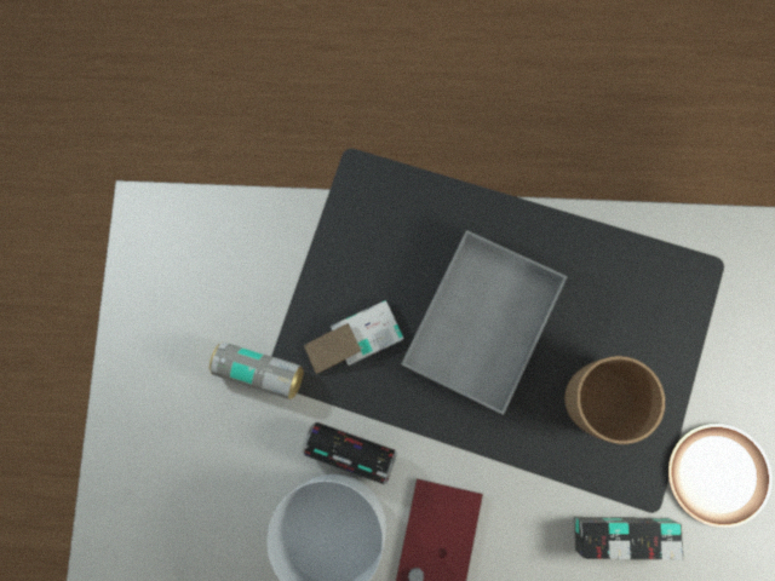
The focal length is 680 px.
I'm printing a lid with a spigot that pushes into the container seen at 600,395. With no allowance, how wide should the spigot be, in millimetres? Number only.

109

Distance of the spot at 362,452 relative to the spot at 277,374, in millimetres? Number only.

169

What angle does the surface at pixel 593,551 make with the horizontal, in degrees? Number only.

0

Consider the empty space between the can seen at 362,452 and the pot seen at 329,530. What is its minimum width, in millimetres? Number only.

8

